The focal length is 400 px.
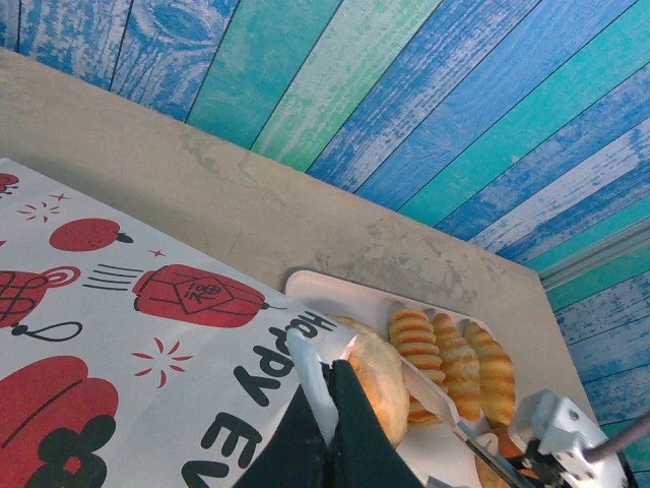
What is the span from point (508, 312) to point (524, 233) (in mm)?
173

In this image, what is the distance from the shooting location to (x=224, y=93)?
1.661 feet

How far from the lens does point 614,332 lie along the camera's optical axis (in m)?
0.78

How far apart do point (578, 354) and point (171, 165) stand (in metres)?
0.86

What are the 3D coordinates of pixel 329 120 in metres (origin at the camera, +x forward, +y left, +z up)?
(0.553, -0.004, 0.173)

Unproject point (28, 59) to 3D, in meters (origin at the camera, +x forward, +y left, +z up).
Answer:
(0.433, 0.329, 0.204)

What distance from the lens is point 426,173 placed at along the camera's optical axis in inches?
25.38

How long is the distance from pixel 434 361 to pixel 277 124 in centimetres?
37.5

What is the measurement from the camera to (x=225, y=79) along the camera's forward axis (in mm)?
493

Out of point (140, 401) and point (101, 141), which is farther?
point (101, 141)

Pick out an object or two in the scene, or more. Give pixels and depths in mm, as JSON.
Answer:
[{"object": "tray", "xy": [335, 295], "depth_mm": 506}]

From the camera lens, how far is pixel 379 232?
63.3cm

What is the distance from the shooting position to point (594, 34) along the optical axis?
47.6cm

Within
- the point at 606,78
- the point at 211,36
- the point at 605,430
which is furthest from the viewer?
the point at 605,430

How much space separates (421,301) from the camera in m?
0.60

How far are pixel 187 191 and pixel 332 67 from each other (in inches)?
9.19

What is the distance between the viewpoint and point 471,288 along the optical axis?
70.2 centimetres
